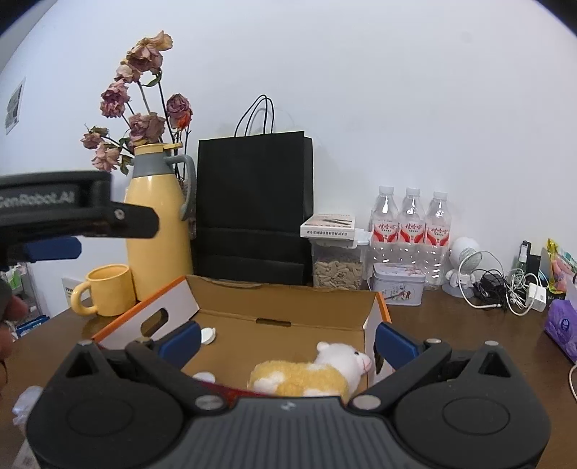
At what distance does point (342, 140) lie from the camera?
56.3 centimetres

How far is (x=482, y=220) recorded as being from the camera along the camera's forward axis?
525 mm

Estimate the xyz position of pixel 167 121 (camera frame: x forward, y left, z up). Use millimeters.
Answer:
(464, 252, 288)

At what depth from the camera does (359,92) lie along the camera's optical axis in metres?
0.517

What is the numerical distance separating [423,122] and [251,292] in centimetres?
52.5

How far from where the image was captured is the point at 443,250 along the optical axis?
522 mm

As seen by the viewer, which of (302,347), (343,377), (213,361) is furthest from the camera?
(302,347)

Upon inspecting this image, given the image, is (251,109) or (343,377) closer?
(343,377)

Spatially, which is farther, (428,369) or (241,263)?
(241,263)

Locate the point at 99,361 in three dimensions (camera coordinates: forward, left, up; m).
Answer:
(0.064, 0.059, -0.032)

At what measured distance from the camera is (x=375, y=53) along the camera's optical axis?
47.4 centimetres

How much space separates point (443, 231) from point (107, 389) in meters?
0.605

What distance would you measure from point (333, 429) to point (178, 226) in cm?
49.7

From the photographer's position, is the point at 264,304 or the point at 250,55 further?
the point at 250,55

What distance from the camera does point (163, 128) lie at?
0.487 m

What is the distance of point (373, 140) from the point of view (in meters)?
0.545

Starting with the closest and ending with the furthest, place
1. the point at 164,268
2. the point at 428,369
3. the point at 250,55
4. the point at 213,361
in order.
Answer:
the point at 428,369 → the point at 213,361 → the point at 164,268 → the point at 250,55

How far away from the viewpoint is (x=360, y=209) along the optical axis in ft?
1.966

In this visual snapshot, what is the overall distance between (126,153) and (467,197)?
33.50 inches

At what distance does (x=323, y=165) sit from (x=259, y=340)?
41.3 centimetres

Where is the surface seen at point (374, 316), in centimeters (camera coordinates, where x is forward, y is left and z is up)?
(37.1, -12.3, -8.1)

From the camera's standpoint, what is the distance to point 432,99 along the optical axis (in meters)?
0.476

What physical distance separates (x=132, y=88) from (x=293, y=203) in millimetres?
706
